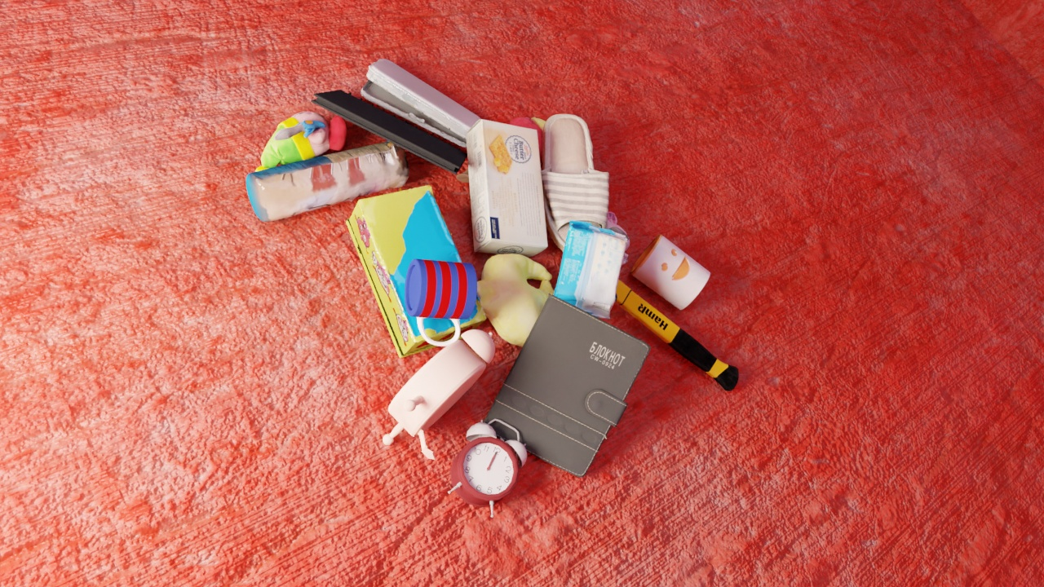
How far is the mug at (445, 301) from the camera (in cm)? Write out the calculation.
Edges: (441, 261), (442, 347)
Real span ≈ 11.3 cm
Span in the image = √((442 - 441)² + (347 - 261)²) = 86 px
Focal length ≈ 750 px
Distance = focal length × real span / span in the image = 750 × 11.3 / 86 = 98.5 cm
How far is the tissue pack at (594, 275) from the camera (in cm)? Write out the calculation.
Edges: (599, 227), (581, 310)
Real span ≈ 12.6 cm
Span in the image = √((599 - 581)² + (310 - 227)²) = 85 px
Distance = focal length × real span / span in the image = 750 × 12.6 / 85 = 111.2 cm
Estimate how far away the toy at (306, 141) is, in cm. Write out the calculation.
Edges: (263, 148), (345, 128)
Real span ≈ 12.4 cm
Span in the image = √((345 - 263)² + (148 - 128)²) = 84 px
Distance = focal length × real span / span in the image = 750 × 12.4 / 84 = 110.7 cm
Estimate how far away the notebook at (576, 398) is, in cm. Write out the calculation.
Edges: (603, 320), (532, 454)
Real span ≈ 20.8 cm
Span in the image = √((603 - 532)² + (454 - 320)²) = 152 px
Distance = focal length × real span / span in the image = 750 × 20.8 / 152 = 102.6 cm
